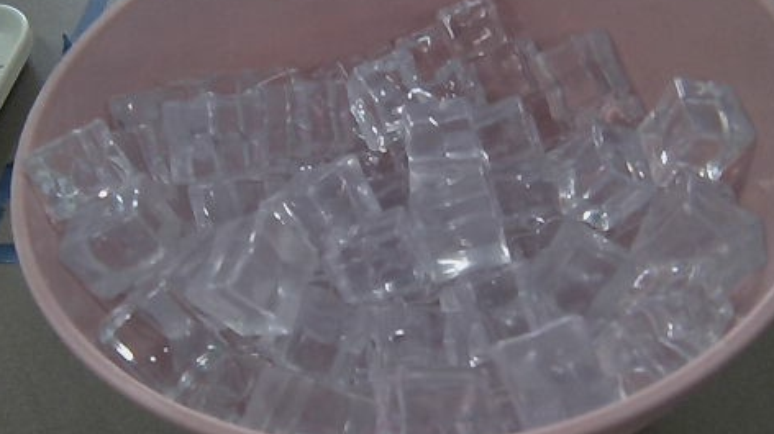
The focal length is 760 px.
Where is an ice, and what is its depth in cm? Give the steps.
Pixel: (76, 167)
Opposite edges: (38, 192), (116, 144)
Size in the image = sqrt((116 - 38)^2 + (192 - 144)^2) = 92 px
Physical size ≈ 2.5 cm
Distance = focal length * physical size / size in the image = 760 * 2.5 / 92 = 20.7 cm
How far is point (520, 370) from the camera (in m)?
0.167
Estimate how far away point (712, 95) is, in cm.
20.8
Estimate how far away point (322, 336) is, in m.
0.197
